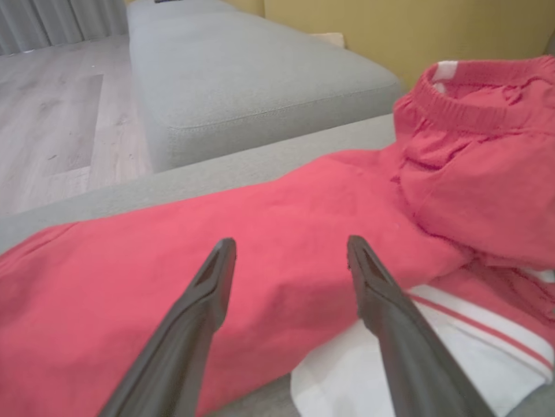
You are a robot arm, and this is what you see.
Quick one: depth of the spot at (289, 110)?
Depth: 54.0 centimetres.

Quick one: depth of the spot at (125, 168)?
Depth: 105.0 centimetres.

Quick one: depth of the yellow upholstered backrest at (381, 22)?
Depth: 70.9 centimetres.

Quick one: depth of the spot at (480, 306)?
Depth: 15.6 centimetres.

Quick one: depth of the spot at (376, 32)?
Depth: 73.5 centimetres.

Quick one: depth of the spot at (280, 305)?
Depth: 13.9 centimetres.

